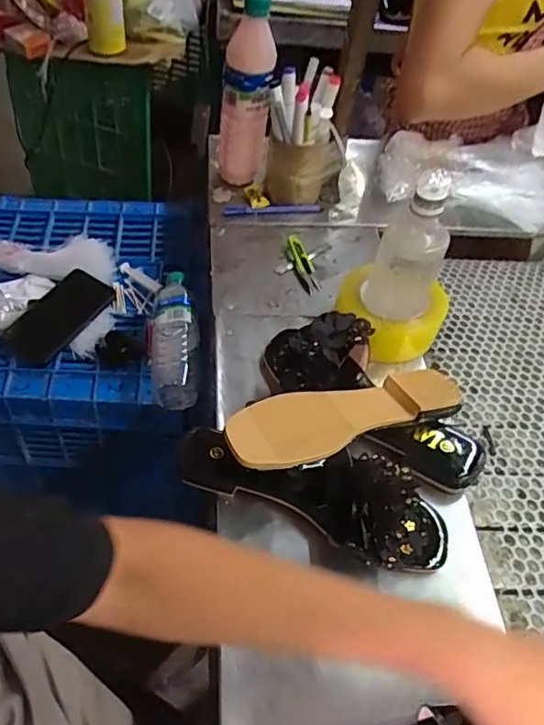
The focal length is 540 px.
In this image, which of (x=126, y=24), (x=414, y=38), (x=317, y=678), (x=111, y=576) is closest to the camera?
(x=111, y=576)

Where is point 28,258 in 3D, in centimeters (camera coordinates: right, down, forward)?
(-38.5, -15.2, 83.9)

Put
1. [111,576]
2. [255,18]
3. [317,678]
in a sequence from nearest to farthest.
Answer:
[111,576] → [317,678] → [255,18]

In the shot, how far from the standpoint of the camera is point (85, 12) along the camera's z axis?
1347mm

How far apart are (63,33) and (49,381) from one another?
1.036m

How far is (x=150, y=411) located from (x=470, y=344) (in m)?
0.432

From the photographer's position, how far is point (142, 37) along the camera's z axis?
1370 millimetres

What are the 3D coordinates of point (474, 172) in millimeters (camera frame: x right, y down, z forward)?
(293, -268, 925)

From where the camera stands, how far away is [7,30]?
4.556 feet

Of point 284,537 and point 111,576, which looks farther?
point 284,537

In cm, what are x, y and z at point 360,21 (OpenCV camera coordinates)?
(9.0, -37.5, 71.1)

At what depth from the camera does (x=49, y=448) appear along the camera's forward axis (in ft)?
2.506

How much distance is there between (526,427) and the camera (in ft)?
2.199

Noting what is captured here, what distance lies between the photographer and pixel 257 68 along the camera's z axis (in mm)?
772

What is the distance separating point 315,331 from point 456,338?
0.257 meters

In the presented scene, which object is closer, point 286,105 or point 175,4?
point 286,105

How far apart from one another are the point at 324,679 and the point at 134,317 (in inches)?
22.91

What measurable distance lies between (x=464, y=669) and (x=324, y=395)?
0.291m

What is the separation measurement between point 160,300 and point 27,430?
269mm

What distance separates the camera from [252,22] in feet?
2.398

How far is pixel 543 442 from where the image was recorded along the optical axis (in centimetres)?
65.8

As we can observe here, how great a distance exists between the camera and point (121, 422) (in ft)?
2.419
